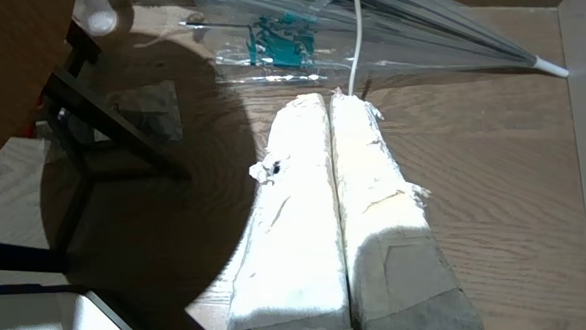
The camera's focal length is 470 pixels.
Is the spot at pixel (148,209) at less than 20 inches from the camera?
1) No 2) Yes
1)
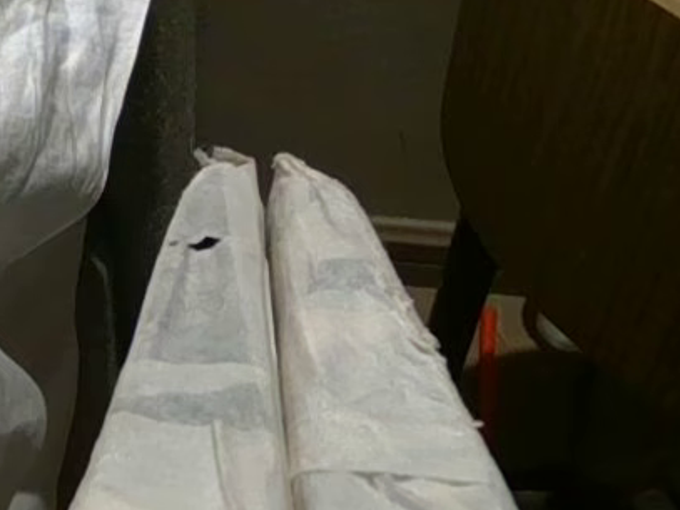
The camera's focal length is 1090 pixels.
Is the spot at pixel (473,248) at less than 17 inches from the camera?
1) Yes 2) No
2)
